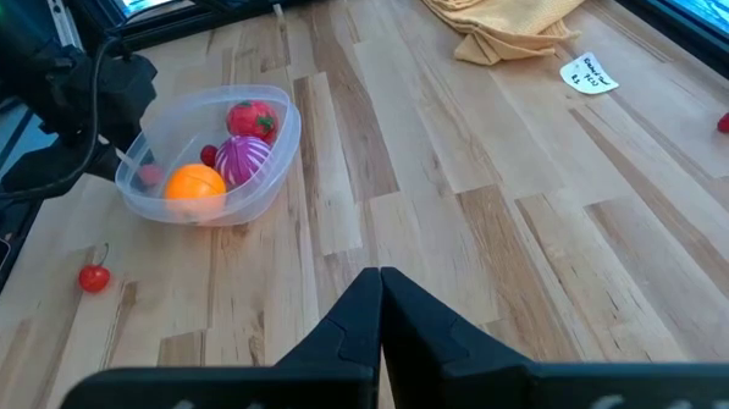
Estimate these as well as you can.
Query: Give the fingertip-relative position of the small white label at 584,73, gripper frame. Use mm. Just the number. Use signs: + is left and up and forward.
Result: -239, +50, +345
Query: Advance the TCP 300 mm along its approach direction: would it remain short of the small cherry at 95,275? Return a boolean.
Result: false
Query: Say whether the container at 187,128 is less than 700 mm from the pincer tips. Return a boolean.
Result: true
Query: Measure the gap from the fingertips to the red fruit at 253,121. Use mm. Just the number.
Result: 326
